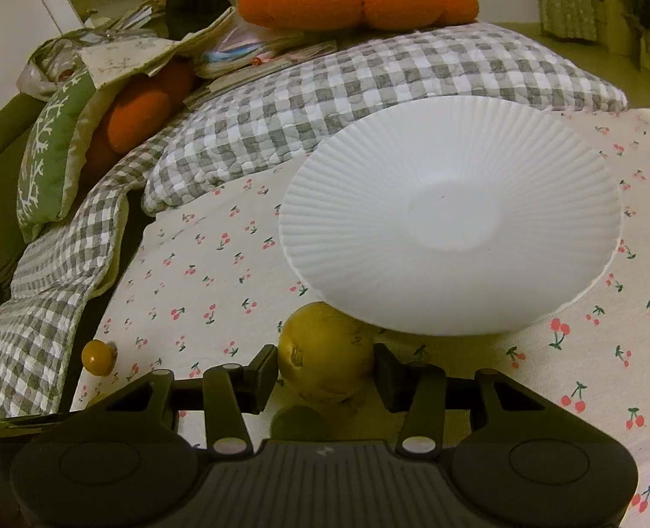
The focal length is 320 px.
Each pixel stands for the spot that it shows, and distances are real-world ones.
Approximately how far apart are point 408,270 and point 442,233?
0.042 metres

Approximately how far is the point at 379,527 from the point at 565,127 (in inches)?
9.49

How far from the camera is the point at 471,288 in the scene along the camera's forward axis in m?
0.142

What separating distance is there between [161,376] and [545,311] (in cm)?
13.8

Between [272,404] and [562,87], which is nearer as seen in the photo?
[272,404]

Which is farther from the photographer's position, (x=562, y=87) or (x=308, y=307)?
(x=562, y=87)

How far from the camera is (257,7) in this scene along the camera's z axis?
13.03 inches

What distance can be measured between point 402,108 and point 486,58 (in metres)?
0.130

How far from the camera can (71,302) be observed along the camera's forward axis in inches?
10.39

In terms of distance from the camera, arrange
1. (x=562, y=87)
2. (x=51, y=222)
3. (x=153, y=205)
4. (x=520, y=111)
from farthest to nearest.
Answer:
(x=51, y=222), (x=153, y=205), (x=562, y=87), (x=520, y=111)

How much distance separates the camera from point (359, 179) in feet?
0.728

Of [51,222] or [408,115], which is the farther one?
[51,222]

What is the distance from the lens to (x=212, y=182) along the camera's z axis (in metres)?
0.346

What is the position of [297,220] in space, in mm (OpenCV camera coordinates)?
(-17, -26, 193)

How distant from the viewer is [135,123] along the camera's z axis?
1.416ft

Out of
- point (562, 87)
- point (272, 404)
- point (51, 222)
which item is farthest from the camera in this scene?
point (51, 222)

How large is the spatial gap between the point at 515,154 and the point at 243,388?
219 mm

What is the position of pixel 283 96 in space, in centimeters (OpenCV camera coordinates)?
(-4.4, -17.9, 30.7)

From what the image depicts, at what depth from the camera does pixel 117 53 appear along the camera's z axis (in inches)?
14.75

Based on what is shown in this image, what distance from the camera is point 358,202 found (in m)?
0.212

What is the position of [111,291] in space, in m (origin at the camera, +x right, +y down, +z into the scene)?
(-0.254, 0.030, 0.319)

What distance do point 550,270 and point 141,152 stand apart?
0.526 metres

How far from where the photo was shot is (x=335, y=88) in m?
0.289
